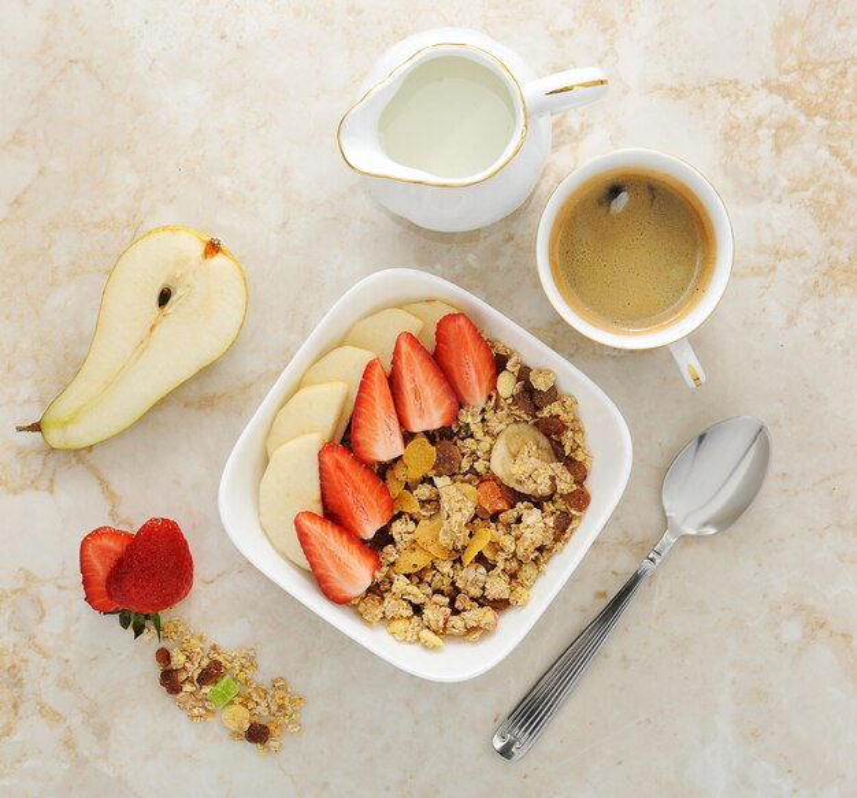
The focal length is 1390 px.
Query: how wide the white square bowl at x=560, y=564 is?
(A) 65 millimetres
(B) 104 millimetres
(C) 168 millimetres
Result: (C)
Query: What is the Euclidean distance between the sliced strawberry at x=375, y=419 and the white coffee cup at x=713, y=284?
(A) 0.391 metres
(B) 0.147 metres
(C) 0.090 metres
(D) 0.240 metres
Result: (B)
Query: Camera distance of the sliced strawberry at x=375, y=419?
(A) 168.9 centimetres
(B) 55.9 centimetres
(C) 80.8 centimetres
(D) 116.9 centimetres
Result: (B)
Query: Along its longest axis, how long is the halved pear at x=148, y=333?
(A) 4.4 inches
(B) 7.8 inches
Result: (A)
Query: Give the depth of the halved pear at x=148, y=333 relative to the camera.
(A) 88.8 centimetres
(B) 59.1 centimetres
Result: (B)
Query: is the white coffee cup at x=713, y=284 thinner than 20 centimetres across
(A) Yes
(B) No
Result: (A)
